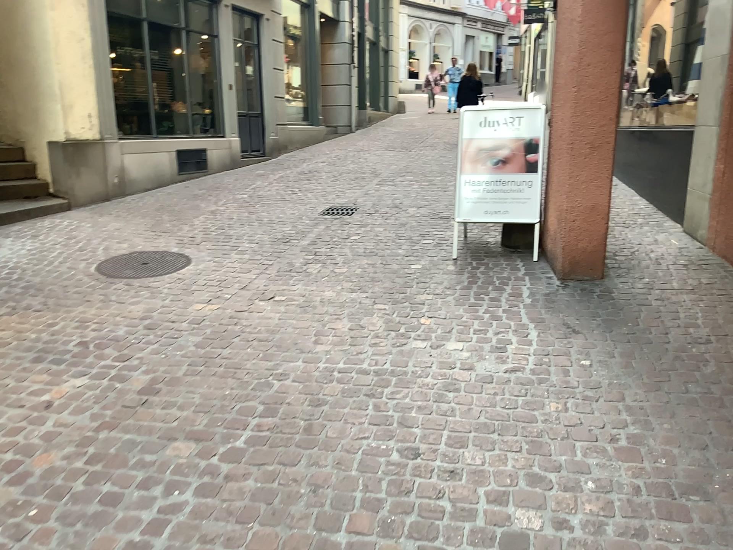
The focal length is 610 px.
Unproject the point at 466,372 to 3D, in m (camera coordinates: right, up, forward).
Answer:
(0.52, -0.48, 2.99)

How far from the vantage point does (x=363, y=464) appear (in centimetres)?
232

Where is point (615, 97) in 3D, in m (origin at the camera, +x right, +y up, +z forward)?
(1.61, 1.12, 3.85)

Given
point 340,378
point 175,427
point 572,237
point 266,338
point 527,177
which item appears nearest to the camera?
point 175,427

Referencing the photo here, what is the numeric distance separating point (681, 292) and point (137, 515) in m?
3.38

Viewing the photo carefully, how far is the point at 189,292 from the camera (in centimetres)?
436

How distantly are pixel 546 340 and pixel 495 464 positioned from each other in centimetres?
116

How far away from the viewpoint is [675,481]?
2150mm

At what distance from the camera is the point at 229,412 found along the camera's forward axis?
2.74 metres

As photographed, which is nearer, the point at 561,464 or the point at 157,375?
the point at 561,464

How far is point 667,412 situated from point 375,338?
1.52m

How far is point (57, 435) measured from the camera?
8.61 feet

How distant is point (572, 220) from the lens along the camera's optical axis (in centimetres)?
400

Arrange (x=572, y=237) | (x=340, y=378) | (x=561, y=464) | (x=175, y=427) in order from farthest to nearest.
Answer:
(x=572, y=237) → (x=340, y=378) → (x=175, y=427) → (x=561, y=464)

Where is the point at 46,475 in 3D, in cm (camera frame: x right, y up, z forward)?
(-121, -77, 236)

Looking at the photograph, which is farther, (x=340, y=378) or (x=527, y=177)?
(x=527, y=177)

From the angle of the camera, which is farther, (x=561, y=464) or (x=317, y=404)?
(x=317, y=404)

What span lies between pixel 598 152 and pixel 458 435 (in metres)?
2.29

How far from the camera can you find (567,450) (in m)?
2.35

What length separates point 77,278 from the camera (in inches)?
186

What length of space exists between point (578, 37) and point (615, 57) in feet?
0.86

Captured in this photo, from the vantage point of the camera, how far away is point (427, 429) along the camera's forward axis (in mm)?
2527

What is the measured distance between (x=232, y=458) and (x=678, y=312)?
105 inches
